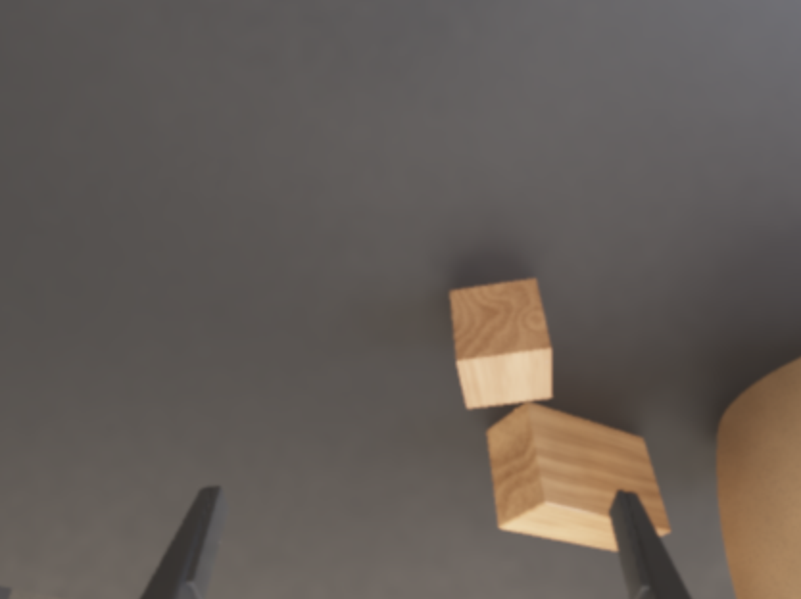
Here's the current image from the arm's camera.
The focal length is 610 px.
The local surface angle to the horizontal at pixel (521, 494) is 90°.
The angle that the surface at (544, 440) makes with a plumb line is 1°.
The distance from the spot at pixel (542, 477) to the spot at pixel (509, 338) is 9cm.
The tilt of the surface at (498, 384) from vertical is 90°.
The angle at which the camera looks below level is 41°.
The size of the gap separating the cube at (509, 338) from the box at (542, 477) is 6cm.
